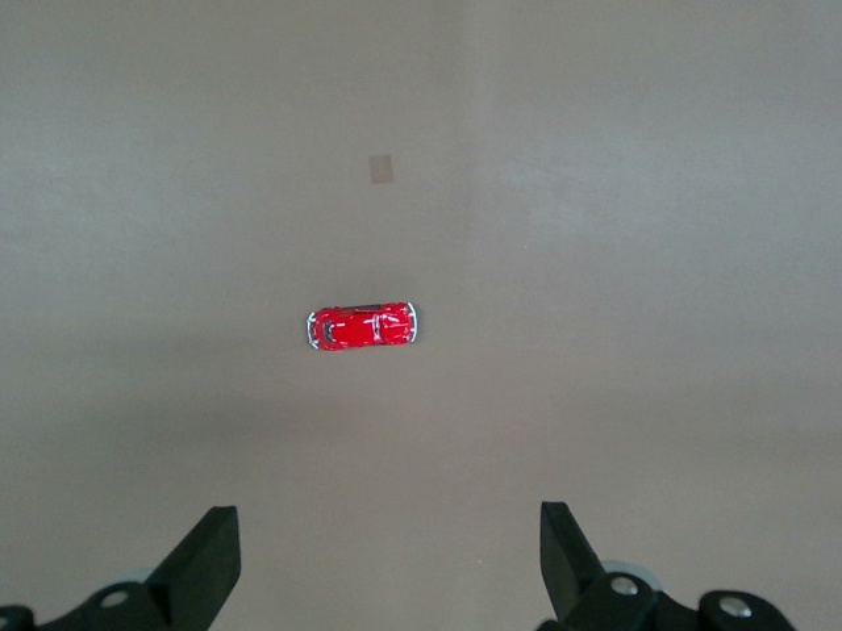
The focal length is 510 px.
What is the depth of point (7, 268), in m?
0.534
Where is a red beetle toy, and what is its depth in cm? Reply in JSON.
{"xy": [363, 326], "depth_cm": 53.8}
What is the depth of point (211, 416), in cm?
57.1
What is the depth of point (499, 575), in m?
0.622
